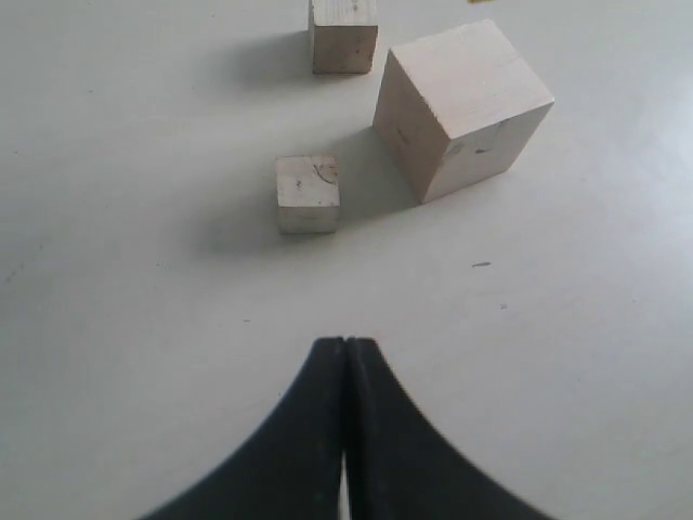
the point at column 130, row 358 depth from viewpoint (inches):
12.7
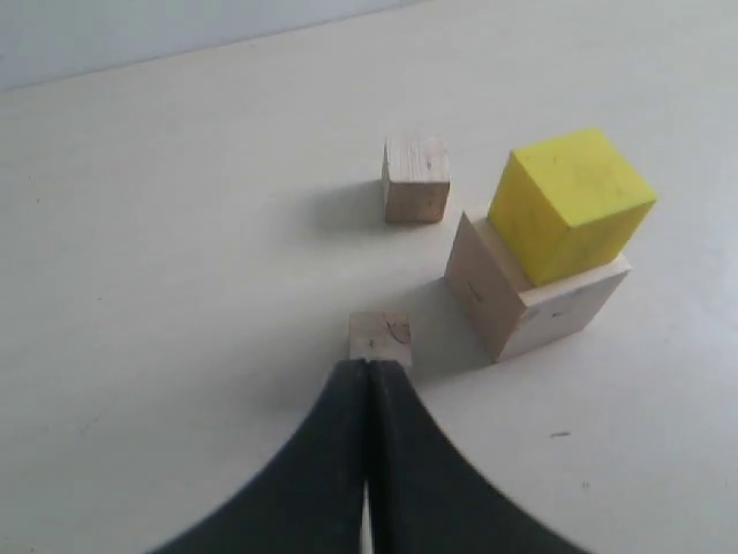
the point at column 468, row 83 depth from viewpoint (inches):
23.0
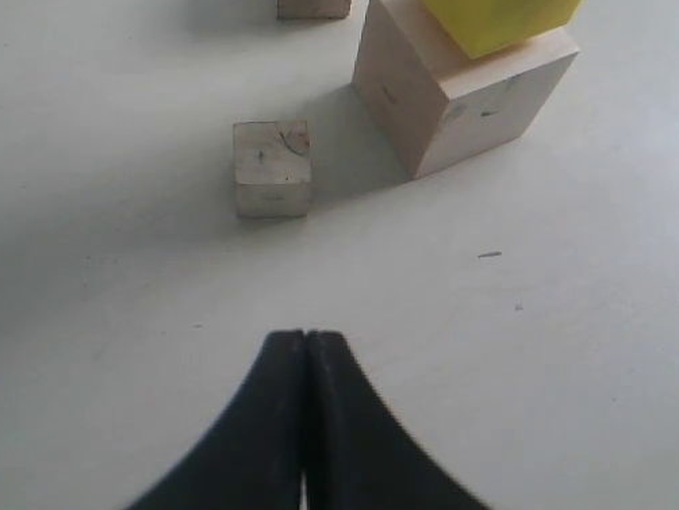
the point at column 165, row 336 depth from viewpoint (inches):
13.3
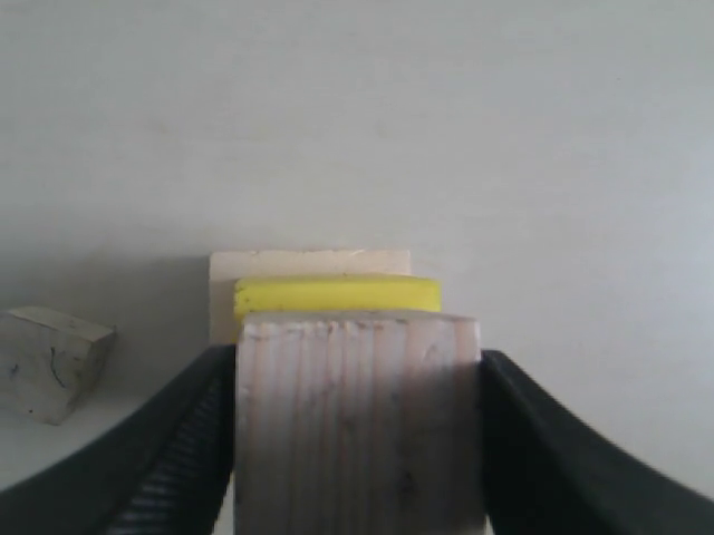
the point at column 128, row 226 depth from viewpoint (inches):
11.2
